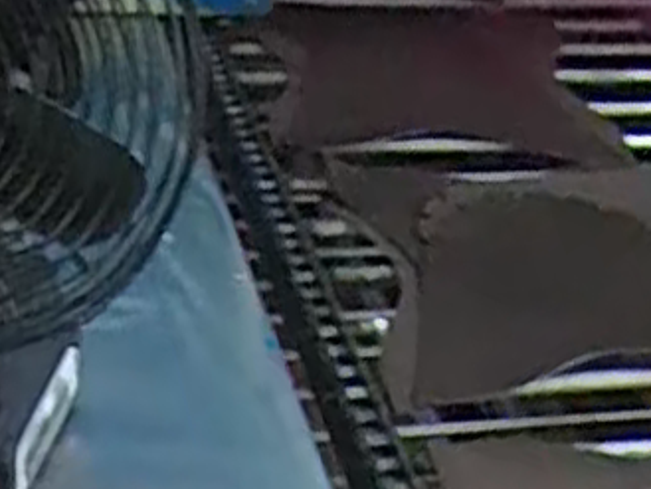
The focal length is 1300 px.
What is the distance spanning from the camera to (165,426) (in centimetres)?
66.0

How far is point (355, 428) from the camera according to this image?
69.7 centimetres

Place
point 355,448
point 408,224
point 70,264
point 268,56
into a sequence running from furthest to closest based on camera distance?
point 268,56 > point 408,224 > point 355,448 > point 70,264

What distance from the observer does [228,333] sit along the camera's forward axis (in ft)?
2.33

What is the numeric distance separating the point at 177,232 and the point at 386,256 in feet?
0.44

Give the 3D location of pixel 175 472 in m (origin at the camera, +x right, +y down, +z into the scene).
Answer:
(-0.072, 0.109, 0.625)

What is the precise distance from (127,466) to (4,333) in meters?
0.13

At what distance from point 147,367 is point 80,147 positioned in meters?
0.25

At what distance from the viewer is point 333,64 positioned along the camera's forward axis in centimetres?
110.1

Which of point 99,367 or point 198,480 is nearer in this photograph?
point 198,480

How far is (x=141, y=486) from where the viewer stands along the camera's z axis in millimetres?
618

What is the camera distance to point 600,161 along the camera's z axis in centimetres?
96.0

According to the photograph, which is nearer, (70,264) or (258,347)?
(70,264)

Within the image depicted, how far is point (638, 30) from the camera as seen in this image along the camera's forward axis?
1.24 meters

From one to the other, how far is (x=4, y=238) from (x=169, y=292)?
0.25 metres

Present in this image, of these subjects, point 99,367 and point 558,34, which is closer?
point 99,367

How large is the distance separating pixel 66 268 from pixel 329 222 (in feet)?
1.21

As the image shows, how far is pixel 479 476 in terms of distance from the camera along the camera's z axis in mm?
663

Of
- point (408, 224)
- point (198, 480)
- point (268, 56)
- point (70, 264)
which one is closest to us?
point (70, 264)

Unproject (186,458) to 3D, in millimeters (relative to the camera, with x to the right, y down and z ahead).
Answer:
(-67, 104, 631)

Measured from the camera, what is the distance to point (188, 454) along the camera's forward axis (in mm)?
634

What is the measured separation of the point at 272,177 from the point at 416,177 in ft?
0.35

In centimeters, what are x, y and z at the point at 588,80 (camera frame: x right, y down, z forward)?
(22.8, -14.3, 113.2)
